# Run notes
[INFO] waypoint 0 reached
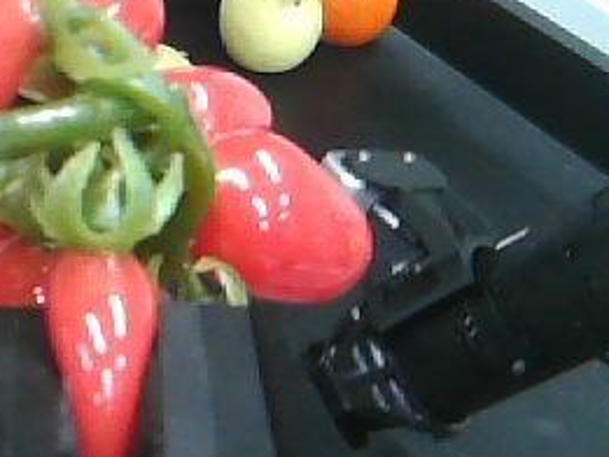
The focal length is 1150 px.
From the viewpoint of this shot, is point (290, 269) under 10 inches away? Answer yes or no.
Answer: yes
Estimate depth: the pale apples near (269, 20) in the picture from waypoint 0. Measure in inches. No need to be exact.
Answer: 34 inches
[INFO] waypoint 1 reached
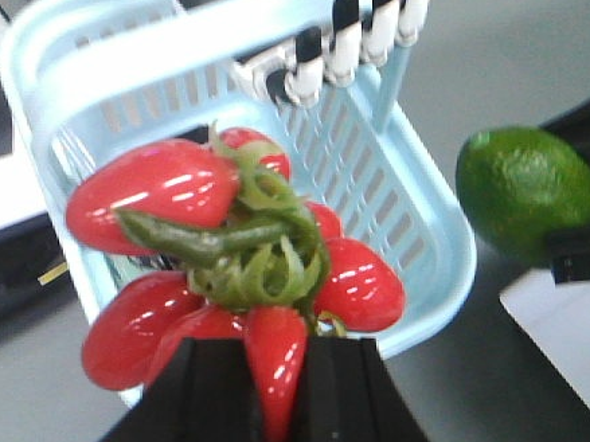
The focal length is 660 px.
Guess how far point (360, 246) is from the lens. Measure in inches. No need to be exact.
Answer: 6 inches
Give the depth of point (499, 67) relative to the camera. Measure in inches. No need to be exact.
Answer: 76 inches
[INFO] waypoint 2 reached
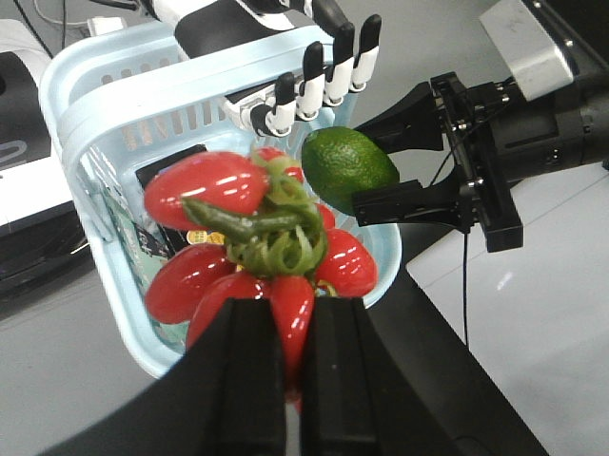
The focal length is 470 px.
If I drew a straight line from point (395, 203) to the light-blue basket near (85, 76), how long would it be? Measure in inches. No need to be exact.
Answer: 12 inches
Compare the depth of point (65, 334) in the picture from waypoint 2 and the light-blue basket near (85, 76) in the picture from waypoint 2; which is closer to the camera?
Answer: the light-blue basket near (85, 76) in the picture from waypoint 2
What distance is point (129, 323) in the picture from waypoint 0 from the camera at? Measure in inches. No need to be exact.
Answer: 4 inches
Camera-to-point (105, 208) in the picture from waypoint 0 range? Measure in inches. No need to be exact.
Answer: 5 inches
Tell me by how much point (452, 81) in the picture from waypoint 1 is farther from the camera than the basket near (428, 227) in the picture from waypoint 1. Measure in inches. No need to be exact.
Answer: 55 inches
